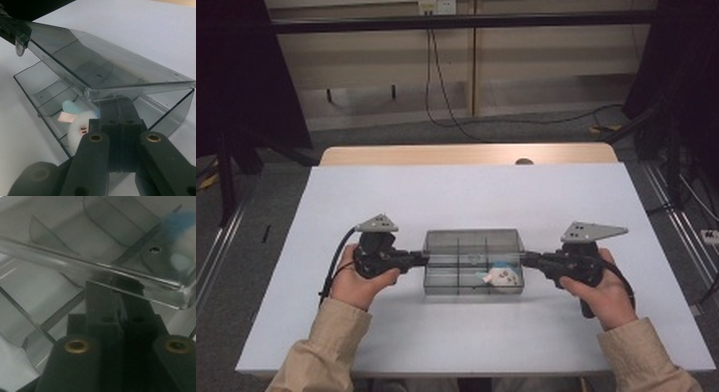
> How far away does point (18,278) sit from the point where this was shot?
Around 0.195 meters.
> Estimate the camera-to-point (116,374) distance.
Around 0.073 meters.
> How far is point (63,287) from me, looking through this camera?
Around 0.204 meters.
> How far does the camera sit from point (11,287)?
Around 0.190 meters.
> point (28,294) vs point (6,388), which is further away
Point (28,294).
